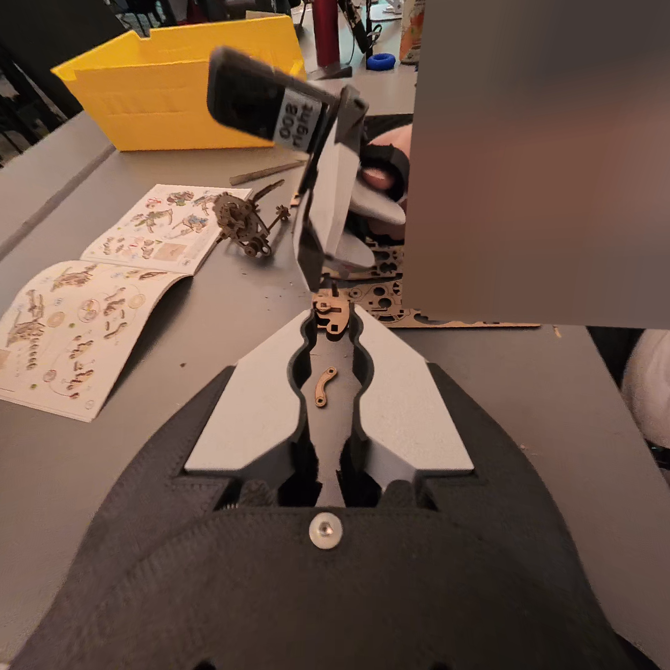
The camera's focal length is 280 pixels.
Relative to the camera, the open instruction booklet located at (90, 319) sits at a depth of 24.0 cm.
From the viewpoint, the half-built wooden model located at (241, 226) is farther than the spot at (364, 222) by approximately 3.5 cm.
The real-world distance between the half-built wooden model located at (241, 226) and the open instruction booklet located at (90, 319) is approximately 15.1 cm.
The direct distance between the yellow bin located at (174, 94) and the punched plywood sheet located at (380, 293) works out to 40.0 cm.
